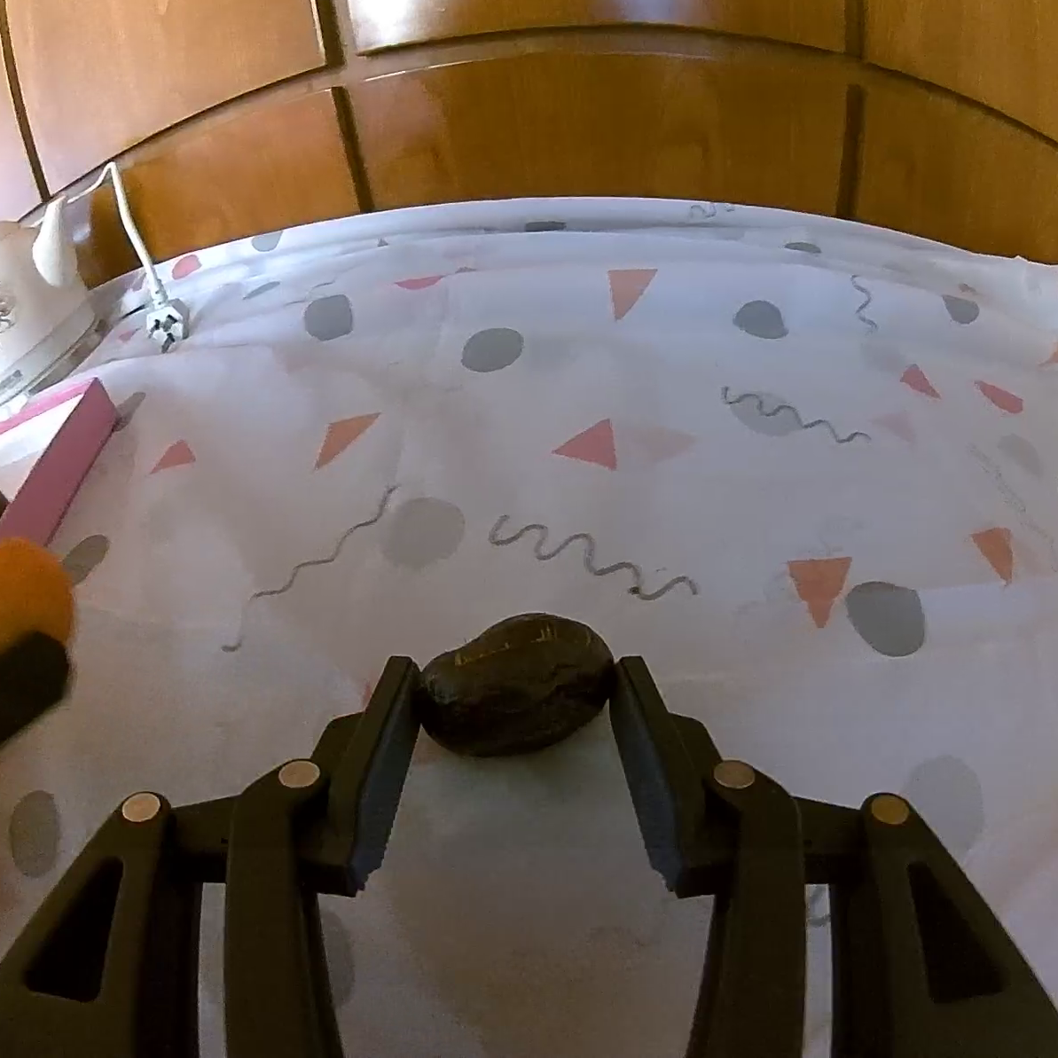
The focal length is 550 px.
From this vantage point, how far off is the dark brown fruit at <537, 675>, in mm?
107mm
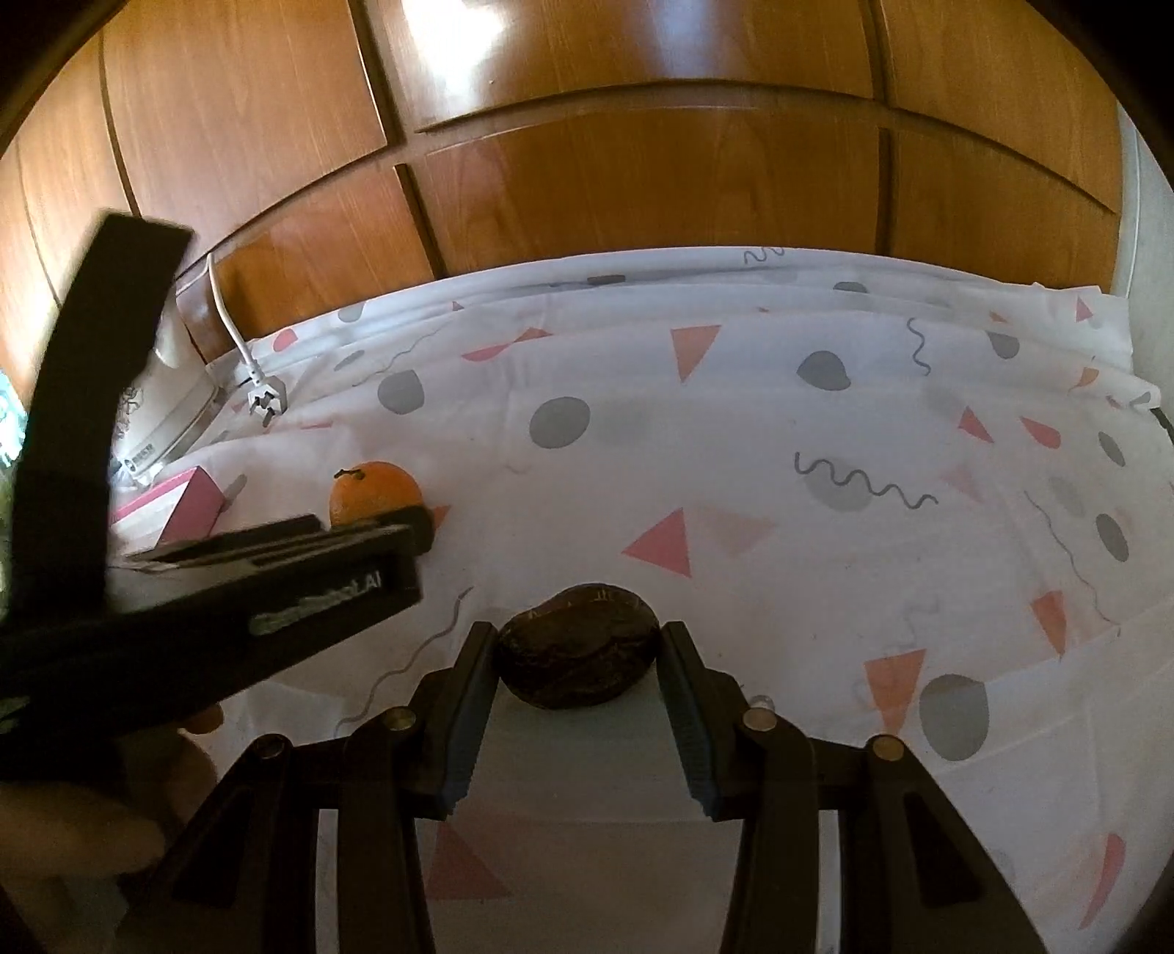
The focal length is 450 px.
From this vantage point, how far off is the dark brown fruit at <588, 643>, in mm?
105mm
